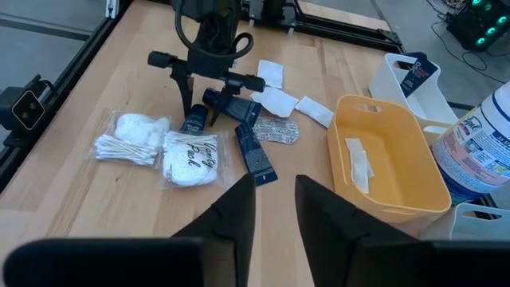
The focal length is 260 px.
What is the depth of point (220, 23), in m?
0.37
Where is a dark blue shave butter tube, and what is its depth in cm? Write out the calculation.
Pixel: (259, 167)
Edge pixels: (237, 126), (267, 183)
Size in the image = √((267 − 237)² + (183 − 126)²) = 64 px
True size ≈ 10.5 cm
Depth = focal length × true size / size in the image = 260 × 10.5 / 64 = 42.7 cm
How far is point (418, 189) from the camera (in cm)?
40.1
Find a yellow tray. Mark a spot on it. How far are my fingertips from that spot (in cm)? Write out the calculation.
Where the fingertips would meet: at (278, 185), depth ≈ 10.9 cm
Yellow tray: at (408, 195), depth ≈ 41.9 cm
Ahead = object depth − fingertip depth = 41.9 − 10.9 = 31.0 cm
Right of the fingertips ≈ 24.1 cm
Down from the fingertips ≈ 7.0 cm
Distance = √(ahead² + right² + down²) = √(31.0² + 24.1² + 7.0²) = 39.9 cm
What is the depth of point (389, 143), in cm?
48.2
